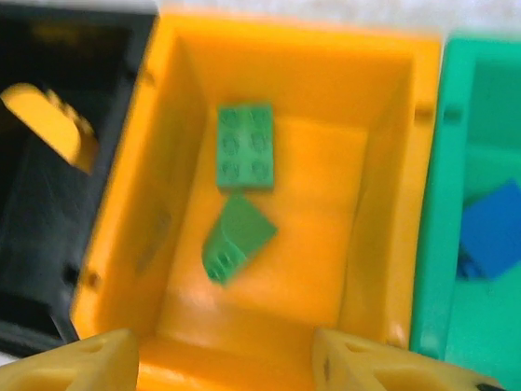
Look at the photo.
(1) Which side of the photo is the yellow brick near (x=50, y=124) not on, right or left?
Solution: right
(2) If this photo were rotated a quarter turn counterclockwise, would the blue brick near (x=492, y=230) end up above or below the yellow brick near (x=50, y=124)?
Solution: above
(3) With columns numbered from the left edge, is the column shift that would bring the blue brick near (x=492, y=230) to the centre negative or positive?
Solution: negative
